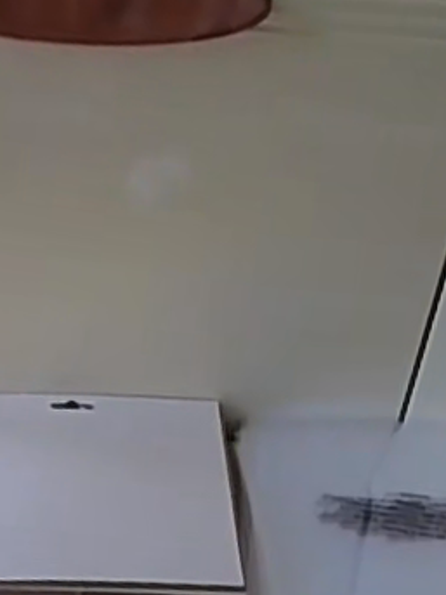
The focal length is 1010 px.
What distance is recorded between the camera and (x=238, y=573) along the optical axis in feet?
1.777

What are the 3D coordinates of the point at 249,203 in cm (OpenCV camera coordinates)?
(1.8, -6.5, 72.4)

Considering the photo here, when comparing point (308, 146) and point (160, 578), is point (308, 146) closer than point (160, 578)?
No

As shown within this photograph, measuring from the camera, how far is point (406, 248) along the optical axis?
2.329 ft

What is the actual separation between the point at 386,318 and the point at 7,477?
0.287 m

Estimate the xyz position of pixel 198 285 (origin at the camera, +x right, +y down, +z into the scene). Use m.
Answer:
(-0.017, -0.008, 0.730)

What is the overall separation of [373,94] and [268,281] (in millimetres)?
144

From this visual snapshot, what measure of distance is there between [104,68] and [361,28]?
0.566 ft

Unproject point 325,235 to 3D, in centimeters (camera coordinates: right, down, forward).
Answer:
(7.2, -4.3, 72.1)

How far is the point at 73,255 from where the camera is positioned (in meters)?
0.715

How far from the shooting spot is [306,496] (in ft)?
2.048

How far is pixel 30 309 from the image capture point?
70.8 cm

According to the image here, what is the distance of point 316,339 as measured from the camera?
724mm

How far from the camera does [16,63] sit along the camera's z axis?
679 millimetres

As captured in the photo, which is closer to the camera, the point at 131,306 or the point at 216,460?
the point at 216,460

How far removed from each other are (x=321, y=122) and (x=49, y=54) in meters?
0.188

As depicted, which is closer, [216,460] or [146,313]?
[216,460]

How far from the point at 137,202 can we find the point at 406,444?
253 mm

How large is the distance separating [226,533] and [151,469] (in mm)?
71

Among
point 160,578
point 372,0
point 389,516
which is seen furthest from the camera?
point 372,0

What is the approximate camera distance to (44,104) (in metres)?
0.693

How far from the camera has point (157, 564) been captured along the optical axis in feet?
1.829

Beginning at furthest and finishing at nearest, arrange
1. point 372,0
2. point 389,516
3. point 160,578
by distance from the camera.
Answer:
point 372,0 > point 389,516 > point 160,578
